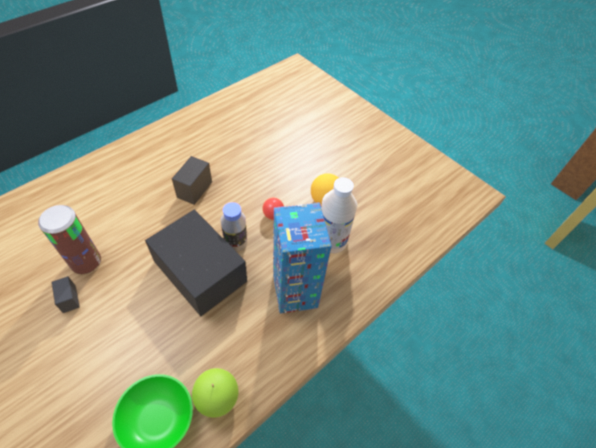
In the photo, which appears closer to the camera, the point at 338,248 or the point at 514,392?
the point at 338,248

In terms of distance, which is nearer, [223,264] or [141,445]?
[141,445]

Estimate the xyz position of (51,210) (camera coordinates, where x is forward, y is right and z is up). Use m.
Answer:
(0.650, -0.378, 0.021)

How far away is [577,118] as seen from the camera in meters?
2.122

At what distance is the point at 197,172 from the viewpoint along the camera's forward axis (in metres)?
0.811

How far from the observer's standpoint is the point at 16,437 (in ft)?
1.921

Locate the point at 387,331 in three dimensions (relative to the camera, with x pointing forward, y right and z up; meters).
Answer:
(1.417, 0.296, -0.357)

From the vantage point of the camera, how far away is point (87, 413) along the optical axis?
23.94 inches

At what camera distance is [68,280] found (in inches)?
27.19

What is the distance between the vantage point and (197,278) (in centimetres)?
66.6

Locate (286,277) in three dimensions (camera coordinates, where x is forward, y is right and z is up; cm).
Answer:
(61.4, -1.7, -7.7)

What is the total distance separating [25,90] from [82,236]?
4.086ft

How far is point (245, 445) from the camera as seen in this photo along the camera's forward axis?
119.5 cm

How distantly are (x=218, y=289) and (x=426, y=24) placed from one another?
8.042ft

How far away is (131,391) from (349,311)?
35.9cm

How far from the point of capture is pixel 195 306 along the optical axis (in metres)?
0.679

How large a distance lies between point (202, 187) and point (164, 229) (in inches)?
5.97

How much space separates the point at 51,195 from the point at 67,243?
234 millimetres

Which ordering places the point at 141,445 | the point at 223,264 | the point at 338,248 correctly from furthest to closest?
the point at 338,248 > the point at 223,264 > the point at 141,445

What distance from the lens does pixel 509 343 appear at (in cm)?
141.8

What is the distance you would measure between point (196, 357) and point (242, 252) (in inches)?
8.04

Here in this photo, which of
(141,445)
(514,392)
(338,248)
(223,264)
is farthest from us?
(514,392)

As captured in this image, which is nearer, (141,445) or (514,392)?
(141,445)
